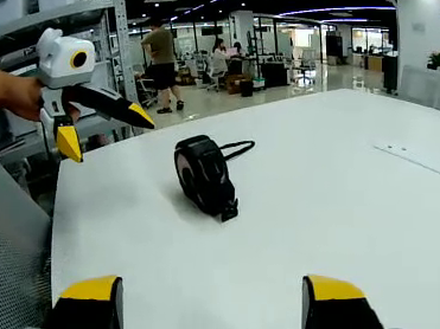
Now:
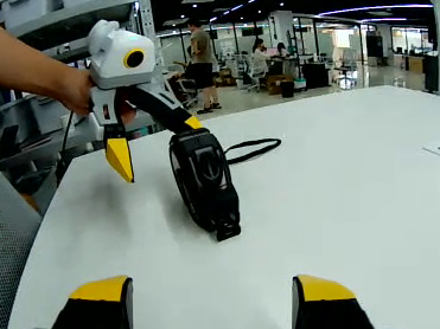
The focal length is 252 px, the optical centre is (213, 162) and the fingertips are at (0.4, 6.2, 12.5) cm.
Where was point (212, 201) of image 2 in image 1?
[215, 192]
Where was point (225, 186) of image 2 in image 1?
[223, 181]
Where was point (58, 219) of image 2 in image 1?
[67, 218]
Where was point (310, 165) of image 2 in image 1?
[282, 163]
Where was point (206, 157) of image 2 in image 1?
[212, 159]
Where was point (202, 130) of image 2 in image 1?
[203, 137]
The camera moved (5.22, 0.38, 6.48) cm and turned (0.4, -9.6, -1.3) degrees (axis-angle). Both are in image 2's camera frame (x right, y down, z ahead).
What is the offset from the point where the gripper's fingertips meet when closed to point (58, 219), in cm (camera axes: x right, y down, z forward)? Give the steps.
In image 1: (67, 218)
Lens distortion: too large to triangulate
Depth ≈ 28.6 cm
Right of the camera ≈ -20.8 cm
Down from the camera ≈ 7.7 cm
From the fingertips = (right, down, depth) - fingertips = (-20.8, 7.7, 28.6) - (0.4, 6.2, 12.5) = (-21.2, 1.5, 16.1) cm
Between the fingers? no
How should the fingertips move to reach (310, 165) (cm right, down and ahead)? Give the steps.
In image 1: (282, 163)
Lens distortion: too large to triangulate
Depth ≈ 32.4 cm
Right of the camera ≈ 13.1 cm
Down from the camera ≈ 0.4 cm
From the fingertips = (right, down, depth) - fingertips = (13.1, 0.4, 32.4) - (0.4, 6.2, 12.5) = (12.7, -5.8, 19.9) cm
Between the fingers? no
